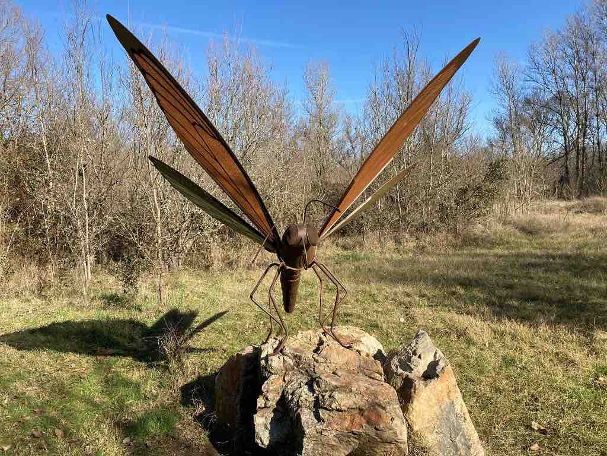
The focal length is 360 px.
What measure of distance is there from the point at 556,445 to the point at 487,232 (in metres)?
9.73

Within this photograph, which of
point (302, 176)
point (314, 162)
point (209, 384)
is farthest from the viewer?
point (314, 162)

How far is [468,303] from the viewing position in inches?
236

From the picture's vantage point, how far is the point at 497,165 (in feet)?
42.7

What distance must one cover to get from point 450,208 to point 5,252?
12636 millimetres

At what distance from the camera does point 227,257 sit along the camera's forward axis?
32.9 ft

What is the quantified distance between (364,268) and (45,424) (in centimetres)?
675

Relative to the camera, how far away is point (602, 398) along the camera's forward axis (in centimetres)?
333

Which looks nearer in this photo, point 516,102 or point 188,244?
point 188,244

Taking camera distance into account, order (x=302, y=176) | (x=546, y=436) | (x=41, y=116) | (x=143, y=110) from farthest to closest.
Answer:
(x=302, y=176)
(x=41, y=116)
(x=143, y=110)
(x=546, y=436)

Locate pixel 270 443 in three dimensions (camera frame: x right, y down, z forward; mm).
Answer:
(-219, 1409, 2357)

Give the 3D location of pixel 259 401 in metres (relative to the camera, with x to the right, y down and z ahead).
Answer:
(-0.30, 1.17, 2.44)

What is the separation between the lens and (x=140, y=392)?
358 centimetres

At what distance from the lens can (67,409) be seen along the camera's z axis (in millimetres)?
3258

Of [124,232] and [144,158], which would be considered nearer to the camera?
[144,158]

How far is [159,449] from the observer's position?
2789 millimetres

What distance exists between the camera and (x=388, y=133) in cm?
253

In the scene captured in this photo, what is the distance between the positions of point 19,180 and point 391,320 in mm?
8854

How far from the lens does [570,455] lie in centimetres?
269

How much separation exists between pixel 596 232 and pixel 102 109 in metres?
12.9

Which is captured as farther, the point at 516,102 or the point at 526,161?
the point at 516,102

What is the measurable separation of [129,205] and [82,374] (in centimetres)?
533

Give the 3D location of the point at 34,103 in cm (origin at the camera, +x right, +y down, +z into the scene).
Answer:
(-551, -255, 738)
